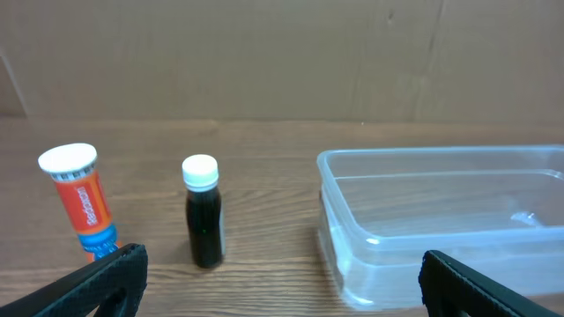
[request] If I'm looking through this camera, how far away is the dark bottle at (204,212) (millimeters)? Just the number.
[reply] 255
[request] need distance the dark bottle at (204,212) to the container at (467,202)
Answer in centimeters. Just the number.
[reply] 32.1
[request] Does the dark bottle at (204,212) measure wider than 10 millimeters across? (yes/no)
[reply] yes
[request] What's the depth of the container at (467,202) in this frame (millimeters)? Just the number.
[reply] 360
